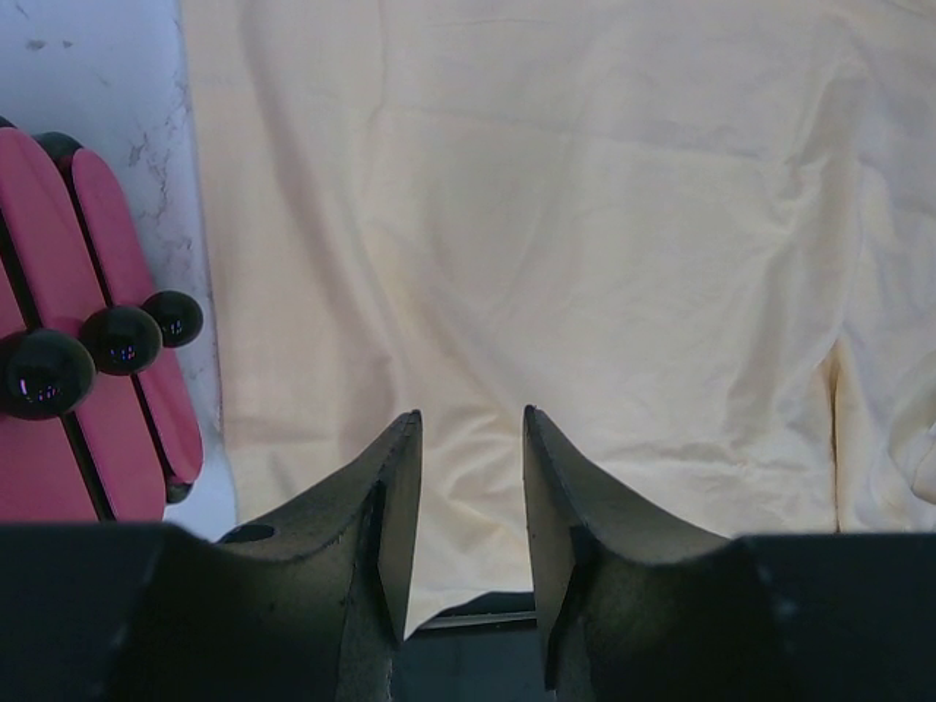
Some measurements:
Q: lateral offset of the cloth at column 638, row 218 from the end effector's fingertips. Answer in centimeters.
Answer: Looks like 10.8 cm right.
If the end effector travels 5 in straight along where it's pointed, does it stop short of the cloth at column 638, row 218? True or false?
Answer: True.
